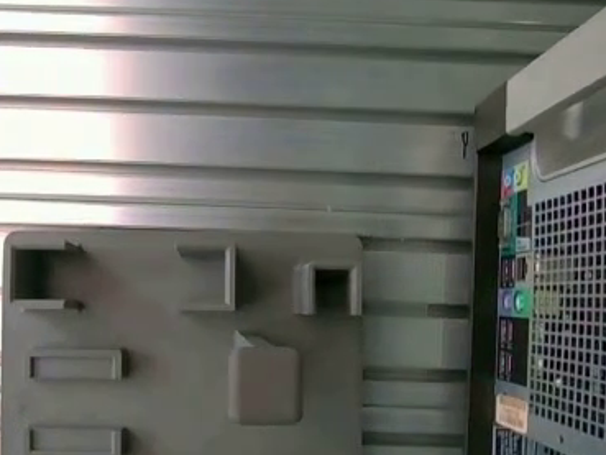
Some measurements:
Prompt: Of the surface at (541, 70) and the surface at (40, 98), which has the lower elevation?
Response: The surface at (40, 98).

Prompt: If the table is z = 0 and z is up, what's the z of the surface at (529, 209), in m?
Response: 0.050 metres.

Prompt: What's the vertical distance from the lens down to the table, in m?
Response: 0.400 metres.

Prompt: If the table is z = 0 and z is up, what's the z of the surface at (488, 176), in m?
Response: 0.016 metres.

